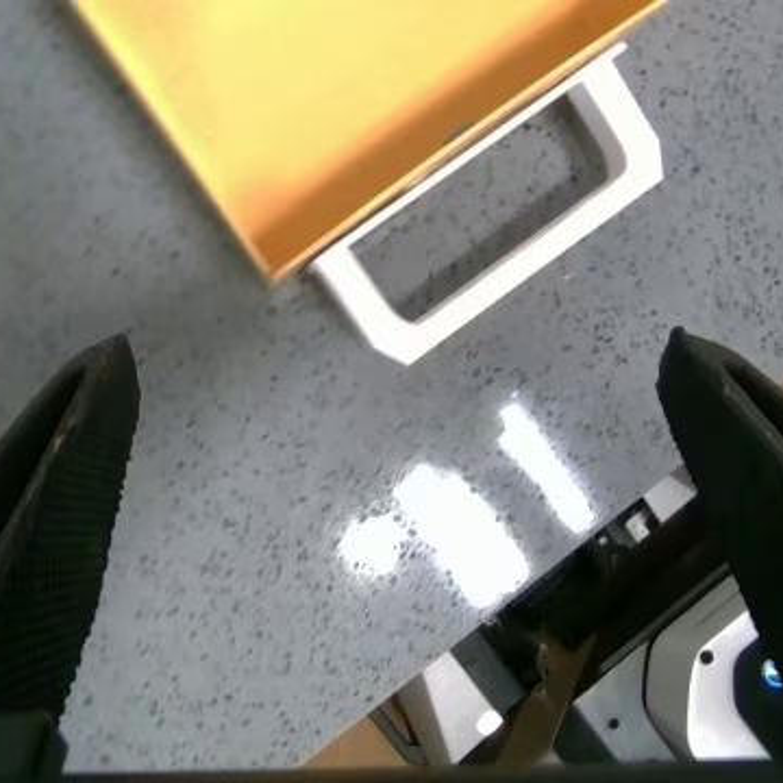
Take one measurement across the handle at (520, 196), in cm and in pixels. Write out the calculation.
True span ≈ 14.5 cm
Edges: (351, 318), (640, 112)
Span in pixels = √((640 - 351)² + (318 - 112)²) = 355 px
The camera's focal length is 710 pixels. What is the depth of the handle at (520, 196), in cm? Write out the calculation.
Distance = focal length × true span / span in pixels = 710 × 14.5 / 355 = 29.0 cm
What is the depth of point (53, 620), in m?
0.08
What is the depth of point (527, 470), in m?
0.32
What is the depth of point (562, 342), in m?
0.32
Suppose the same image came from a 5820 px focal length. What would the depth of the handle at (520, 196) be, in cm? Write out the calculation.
Distance = focal length × true span / span in pixels = 5820 × 14.5 / 355 = 237.7 cm
